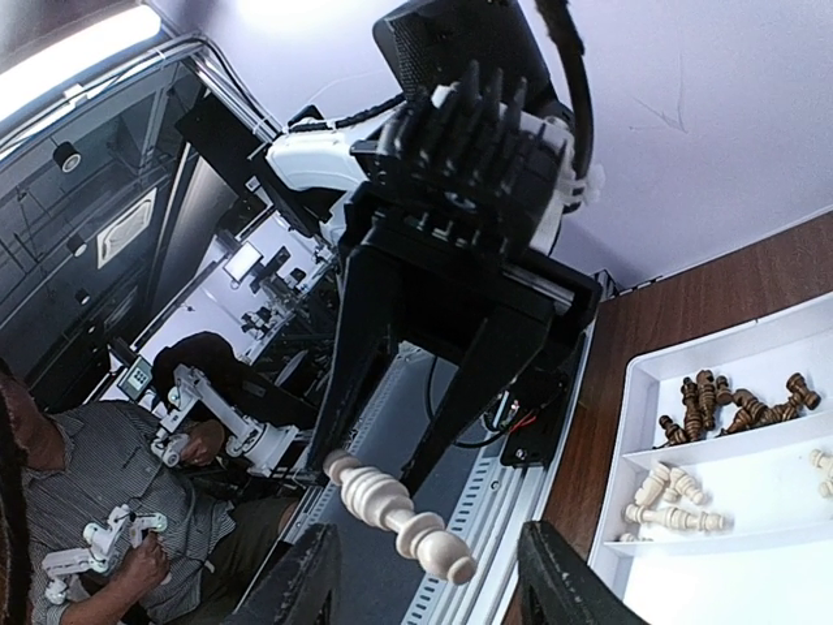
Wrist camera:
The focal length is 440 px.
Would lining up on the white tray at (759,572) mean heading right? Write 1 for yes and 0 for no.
1
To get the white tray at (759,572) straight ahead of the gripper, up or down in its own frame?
down
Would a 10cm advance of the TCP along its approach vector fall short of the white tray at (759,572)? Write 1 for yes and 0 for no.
0
